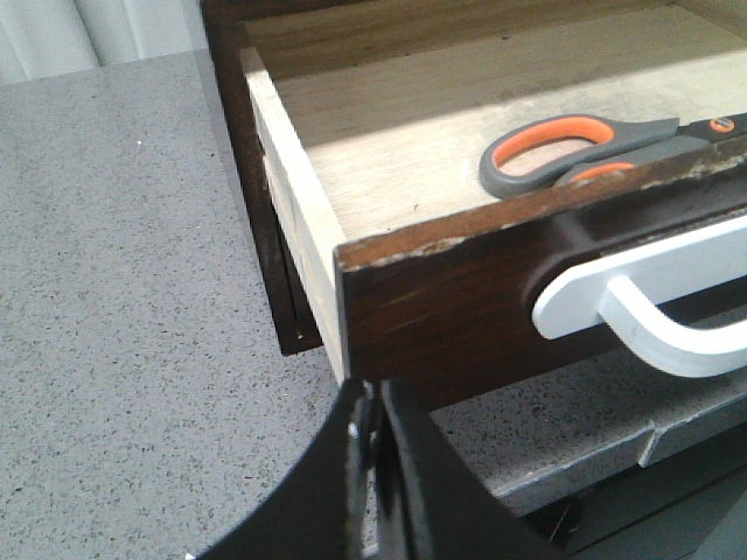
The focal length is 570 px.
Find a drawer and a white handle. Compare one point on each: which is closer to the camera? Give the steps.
Drawer: pixel (455, 302), depth: about 16.0 cm
White handle: pixel (653, 293), depth: about 18.0 cm
Depths: 16.0 < 18.0
Answer: drawer
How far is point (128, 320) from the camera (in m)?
0.380
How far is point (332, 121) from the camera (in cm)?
31.7
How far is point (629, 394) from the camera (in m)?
0.322
